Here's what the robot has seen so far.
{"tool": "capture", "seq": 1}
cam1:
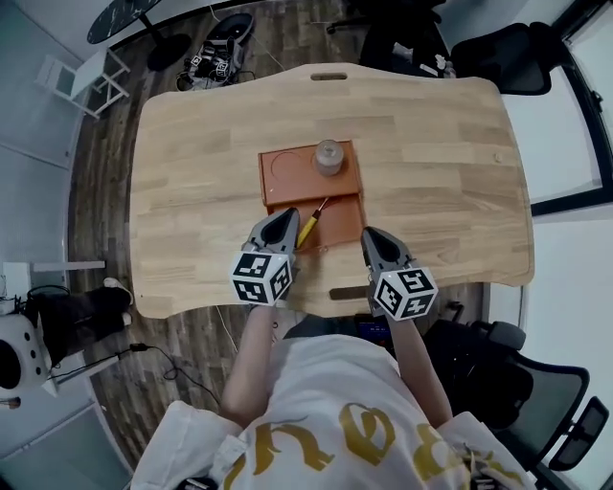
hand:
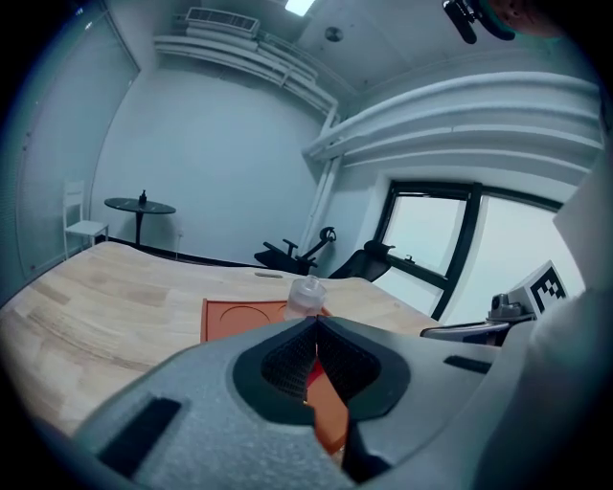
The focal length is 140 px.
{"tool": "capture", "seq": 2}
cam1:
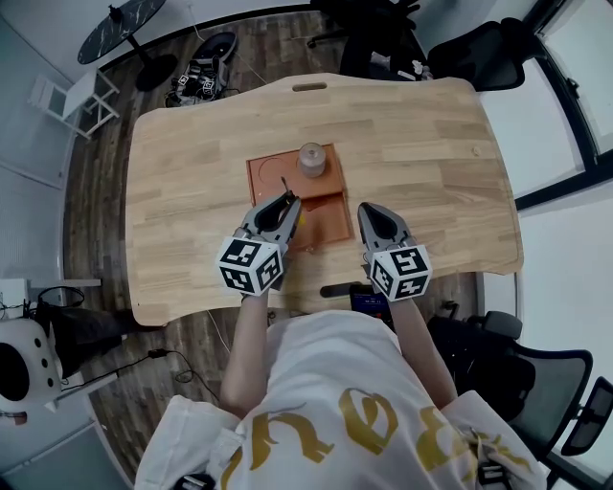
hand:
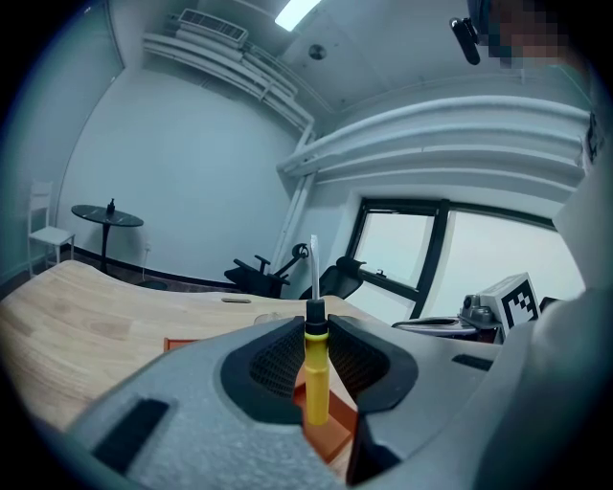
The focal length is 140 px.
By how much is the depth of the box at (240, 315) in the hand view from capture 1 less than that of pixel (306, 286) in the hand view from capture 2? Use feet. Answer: 4.8
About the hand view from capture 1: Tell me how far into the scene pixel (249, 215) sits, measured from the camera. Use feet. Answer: 6.3
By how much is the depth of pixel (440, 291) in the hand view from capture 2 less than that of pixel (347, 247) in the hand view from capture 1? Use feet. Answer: 2.1
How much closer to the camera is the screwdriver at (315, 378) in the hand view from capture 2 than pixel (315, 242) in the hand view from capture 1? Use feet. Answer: 6.2
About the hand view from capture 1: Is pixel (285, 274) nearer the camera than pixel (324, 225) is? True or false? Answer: true
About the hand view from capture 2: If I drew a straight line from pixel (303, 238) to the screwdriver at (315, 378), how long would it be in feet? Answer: 6.2
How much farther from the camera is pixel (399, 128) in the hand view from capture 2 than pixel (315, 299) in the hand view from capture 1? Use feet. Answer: 2.1
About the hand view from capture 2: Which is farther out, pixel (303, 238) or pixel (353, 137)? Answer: pixel (303, 238)
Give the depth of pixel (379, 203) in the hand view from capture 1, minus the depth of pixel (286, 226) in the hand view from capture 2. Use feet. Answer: -1.4
